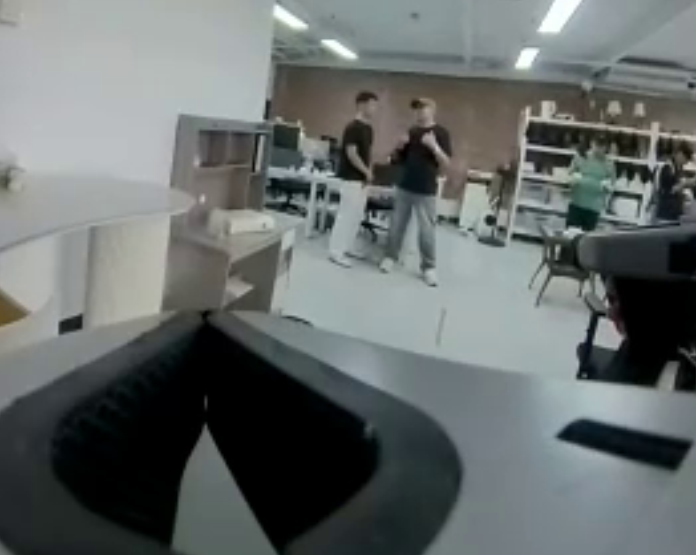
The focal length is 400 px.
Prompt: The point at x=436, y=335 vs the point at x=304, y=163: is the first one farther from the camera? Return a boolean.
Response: False

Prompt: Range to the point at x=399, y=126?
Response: 18.8 ft

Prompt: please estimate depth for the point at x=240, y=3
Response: 6.6 ft

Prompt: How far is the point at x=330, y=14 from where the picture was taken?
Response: 14.7 ft

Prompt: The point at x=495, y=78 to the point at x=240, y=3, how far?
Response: 15.5 ft

